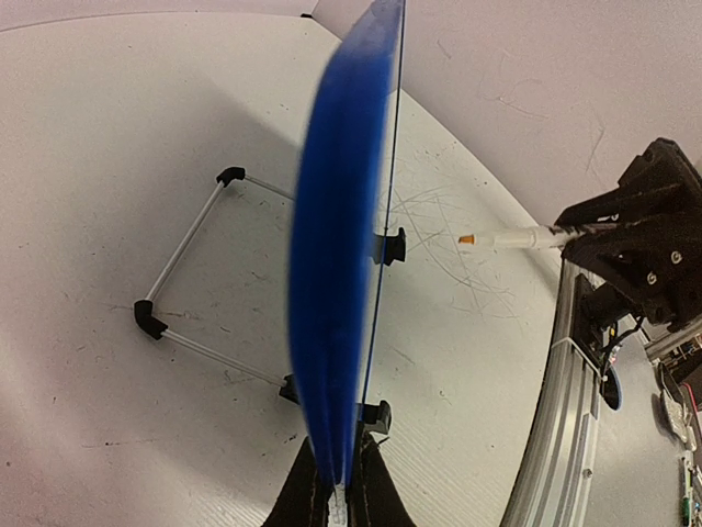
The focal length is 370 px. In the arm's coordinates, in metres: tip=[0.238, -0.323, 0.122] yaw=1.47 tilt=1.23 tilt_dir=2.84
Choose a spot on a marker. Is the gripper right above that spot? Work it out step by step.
Marker: at (540, 236)
Where the gripper would land: (232, 482)
Error right in the picture ≈ 0.080 m
Error up in the picture ≈ 0.085 m
Picture right, in the arm's axes = (cos(yaw), sin(yaw)) = (cos(1.47), sin(1.47)) = (0.101, 0.995)
Picture up, in the arm's axes = (-sin(yaw), cos(yaw)) = (-0.995, 0.101)
Move = error right · picture right + error up · picture up = 0.080 · (0.101, 0.995) + 0.085 · (-0.995, 0.101) = (-0.076, 0.088) m
New position = tip + move = (0.238, -0.323) + (-0.076, 0.088) = (0.162, -0.235) m
Distance to move = √((-0.076)² + 0.088²) = 0.116 m
Lined up (within 0.02 m)? 0.116 ≥ 0.02, so no
